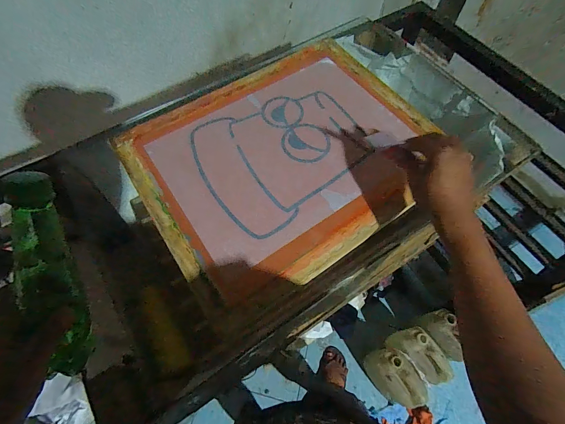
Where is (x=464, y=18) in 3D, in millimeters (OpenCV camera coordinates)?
(946, -1005, 1508)

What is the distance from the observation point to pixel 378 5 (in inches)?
72.64

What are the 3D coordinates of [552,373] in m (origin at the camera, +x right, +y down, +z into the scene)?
(0.261, 0.155, 0.277)

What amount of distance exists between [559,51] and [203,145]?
168.9cm

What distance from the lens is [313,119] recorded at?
21.28 inches

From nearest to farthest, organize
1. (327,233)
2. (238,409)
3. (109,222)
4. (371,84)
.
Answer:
(327,233), (371,84), (109,222), (238,409)

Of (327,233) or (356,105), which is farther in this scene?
(356,105)

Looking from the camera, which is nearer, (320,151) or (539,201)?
(320,151)

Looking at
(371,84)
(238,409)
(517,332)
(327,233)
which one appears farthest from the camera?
(238,409)

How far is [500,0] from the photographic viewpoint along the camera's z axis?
1.367m

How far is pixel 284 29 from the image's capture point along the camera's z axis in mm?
1708

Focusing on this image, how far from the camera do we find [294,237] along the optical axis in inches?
17.35

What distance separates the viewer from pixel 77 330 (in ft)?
1.037

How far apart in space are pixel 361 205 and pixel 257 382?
108.4 centimetres

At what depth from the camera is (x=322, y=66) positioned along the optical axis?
0.597 metres

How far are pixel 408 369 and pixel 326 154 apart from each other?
3.006ft

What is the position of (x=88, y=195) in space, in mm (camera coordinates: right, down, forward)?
(-414, -35, 623)

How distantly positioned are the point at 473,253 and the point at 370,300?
112.8cm

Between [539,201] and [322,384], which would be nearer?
[539,201]

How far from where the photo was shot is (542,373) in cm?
27.9

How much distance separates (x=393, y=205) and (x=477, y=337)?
0.707ft

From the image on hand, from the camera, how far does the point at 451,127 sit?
70.2 centimetres

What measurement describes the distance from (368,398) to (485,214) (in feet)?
2.915
